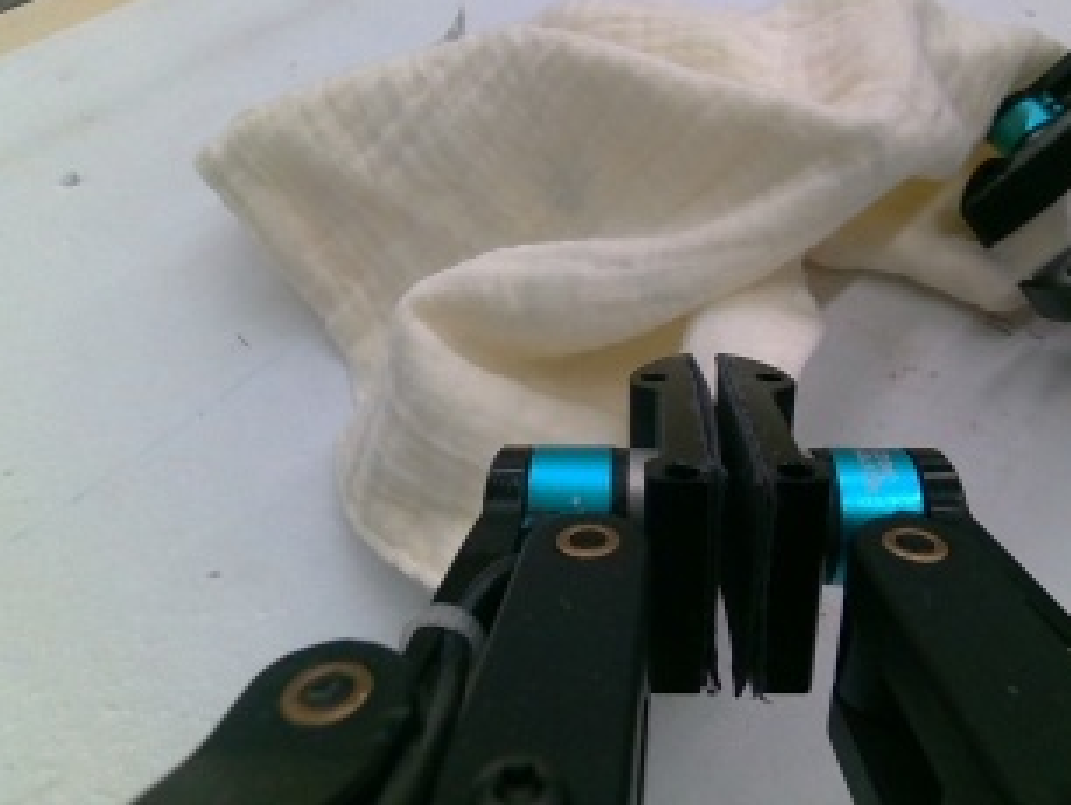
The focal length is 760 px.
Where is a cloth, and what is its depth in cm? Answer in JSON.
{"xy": [544, 201], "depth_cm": 18.2}
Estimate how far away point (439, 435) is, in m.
0.152
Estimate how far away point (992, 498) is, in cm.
17.2
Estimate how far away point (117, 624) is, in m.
0.157
